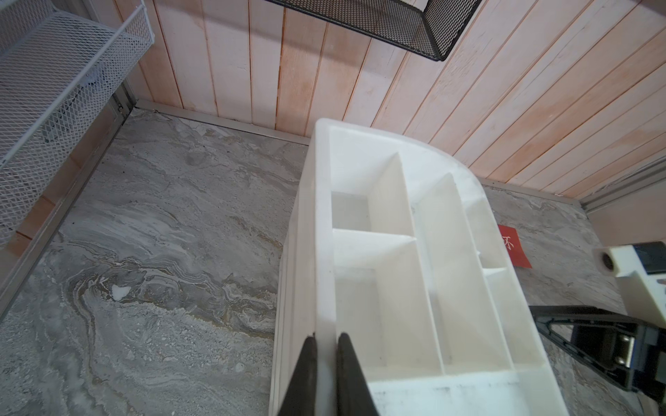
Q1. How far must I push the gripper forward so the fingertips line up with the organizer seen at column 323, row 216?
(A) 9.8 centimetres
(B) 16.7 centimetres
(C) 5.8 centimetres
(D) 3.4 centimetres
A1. (D)

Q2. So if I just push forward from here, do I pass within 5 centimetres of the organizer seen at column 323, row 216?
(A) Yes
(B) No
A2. (A)

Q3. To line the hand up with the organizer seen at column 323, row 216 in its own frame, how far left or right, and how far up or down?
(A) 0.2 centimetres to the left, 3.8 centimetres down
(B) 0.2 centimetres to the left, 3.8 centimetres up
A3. (B)

